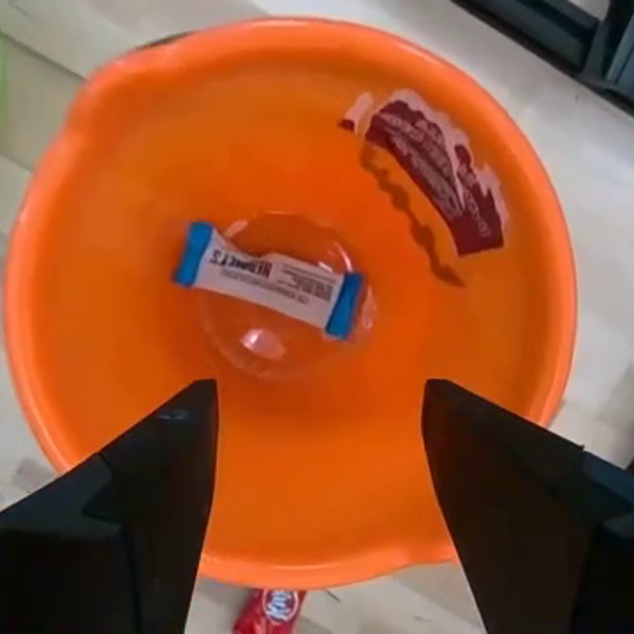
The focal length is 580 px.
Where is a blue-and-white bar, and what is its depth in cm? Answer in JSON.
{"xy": [270, 279], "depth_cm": 28.5}
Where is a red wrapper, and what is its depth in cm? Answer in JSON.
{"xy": [435, 168], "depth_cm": 19.7}
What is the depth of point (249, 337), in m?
0.294
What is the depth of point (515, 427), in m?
0.086
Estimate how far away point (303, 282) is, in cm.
28.5
